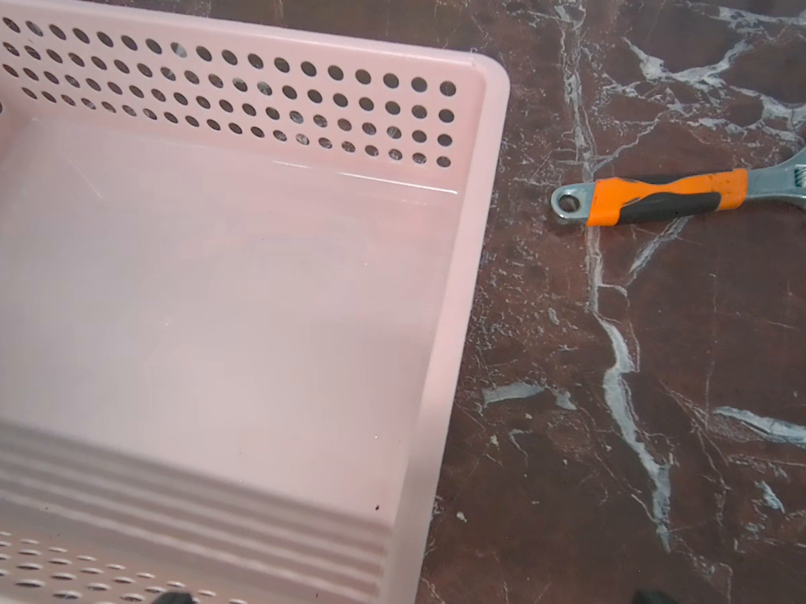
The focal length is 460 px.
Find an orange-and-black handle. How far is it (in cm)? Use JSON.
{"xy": [612, 200], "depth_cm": 27.1}
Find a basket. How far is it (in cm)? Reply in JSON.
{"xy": [119, 319], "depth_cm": 26.9}
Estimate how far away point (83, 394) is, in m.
0.255
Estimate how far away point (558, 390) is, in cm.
24.9
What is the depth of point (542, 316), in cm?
26.4
